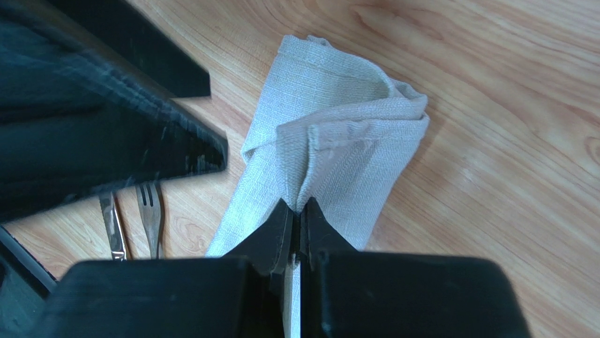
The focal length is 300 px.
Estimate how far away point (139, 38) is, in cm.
11.6
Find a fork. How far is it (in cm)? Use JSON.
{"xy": [148, 198], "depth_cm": 23.7}
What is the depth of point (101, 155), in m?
0.065
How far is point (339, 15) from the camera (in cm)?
16.2
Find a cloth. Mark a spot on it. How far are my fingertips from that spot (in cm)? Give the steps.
Where the fingertips would meet: pixel (294, 202), depth ~ 14.9 cm
Cloth: pixel (338, 127), depth ~ 13.7 cm
Forward = object depth - fingertip depth = 13.7 - 14.9 = -1.2 cm
Right of the fingertips ~ 2.0 cm
Down from the fingertips ~ -3.5 cm
Distance = sqrt(forward**2 + right**2 + down**2) = sqrt((-1.2)**2 + 2.0**2 + (-3.5)**2) = 4.2 cm
